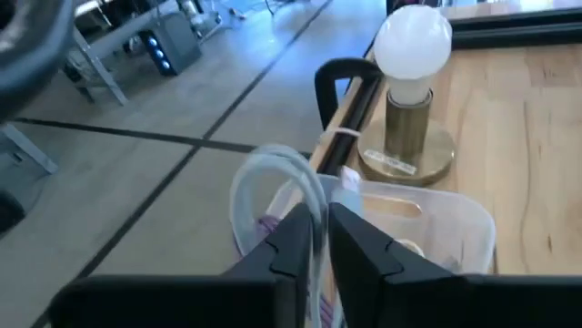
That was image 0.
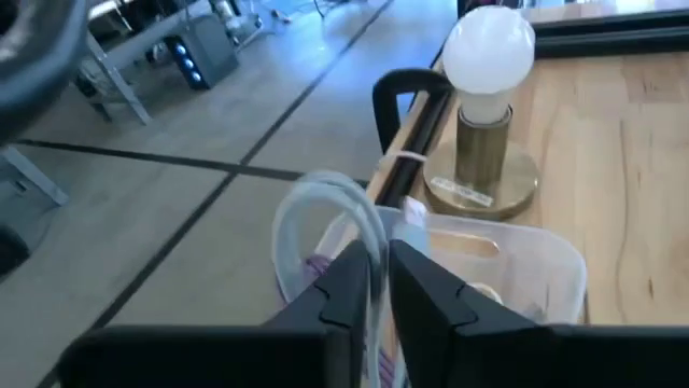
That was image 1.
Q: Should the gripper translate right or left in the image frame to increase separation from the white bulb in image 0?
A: left
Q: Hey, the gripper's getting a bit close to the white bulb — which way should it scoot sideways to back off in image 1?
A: left
